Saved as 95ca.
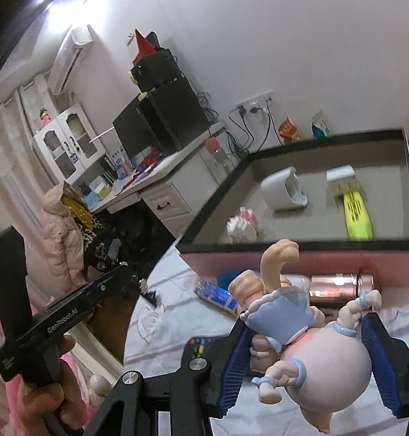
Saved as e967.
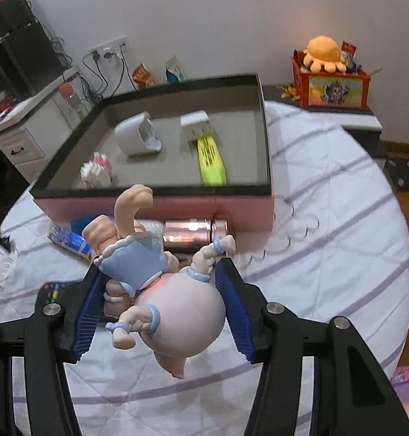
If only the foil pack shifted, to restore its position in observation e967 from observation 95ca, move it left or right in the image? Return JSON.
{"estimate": "left"}
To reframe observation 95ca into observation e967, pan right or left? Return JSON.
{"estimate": "right"}
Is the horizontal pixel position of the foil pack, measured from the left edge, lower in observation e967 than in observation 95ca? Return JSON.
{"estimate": "yes"}
